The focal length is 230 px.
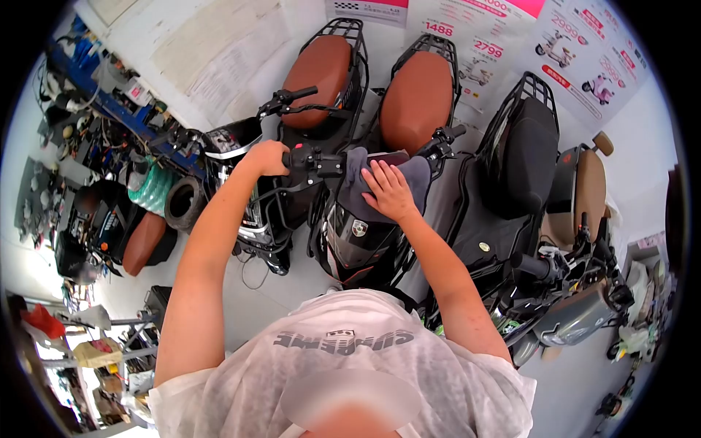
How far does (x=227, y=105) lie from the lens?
1.001 m

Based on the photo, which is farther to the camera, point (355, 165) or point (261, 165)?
point (355, 165)

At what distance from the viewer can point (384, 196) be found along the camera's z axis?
52.7 centimetres

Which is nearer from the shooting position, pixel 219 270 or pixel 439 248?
pixel 219 270

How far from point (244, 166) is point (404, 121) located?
79.1 cm

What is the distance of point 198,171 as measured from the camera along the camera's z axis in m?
1.244

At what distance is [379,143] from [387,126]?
0.344 metres

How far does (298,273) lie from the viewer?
1.588m

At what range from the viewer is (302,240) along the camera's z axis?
5.055ft

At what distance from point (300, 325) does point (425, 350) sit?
7.77 inches

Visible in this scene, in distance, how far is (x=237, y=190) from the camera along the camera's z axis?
39.1 cm

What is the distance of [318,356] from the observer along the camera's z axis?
23.9 cm

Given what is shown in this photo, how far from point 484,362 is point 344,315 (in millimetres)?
241

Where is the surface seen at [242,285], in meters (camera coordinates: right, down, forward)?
(-0.790, 0.506, 1.621)

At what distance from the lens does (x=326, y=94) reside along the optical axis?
109.1 centimetres

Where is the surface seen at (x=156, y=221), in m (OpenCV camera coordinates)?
(-1.549, 0.002, 1.409)

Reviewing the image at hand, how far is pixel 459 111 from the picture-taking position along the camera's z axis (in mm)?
1618

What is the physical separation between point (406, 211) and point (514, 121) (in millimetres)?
944

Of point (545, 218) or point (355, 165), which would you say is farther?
point (545, 218)

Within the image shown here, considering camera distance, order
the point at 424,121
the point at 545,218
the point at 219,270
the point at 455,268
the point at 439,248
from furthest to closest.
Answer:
the point at 545,218, the point at 424,121, the point at 439,248, the point at 455,268, the point at 219,270

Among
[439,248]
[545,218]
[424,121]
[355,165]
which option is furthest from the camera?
[545,218]

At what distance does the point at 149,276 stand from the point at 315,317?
2.034m

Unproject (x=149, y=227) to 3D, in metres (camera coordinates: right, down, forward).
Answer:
(-1.619, 0.053, 1.380)
